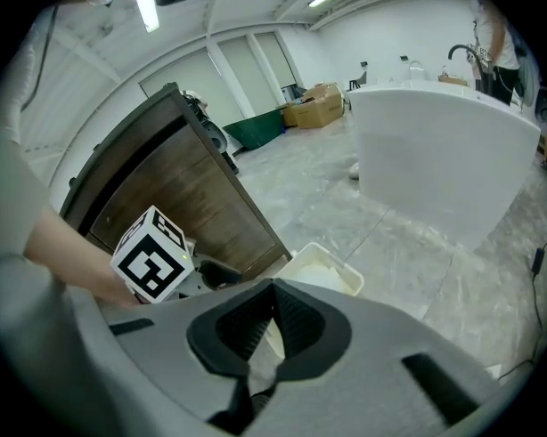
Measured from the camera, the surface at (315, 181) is 105.5 centimetres away.
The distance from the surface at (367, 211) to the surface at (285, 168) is 94.4 centimetres.
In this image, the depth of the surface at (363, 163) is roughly 62.2 centimetres.
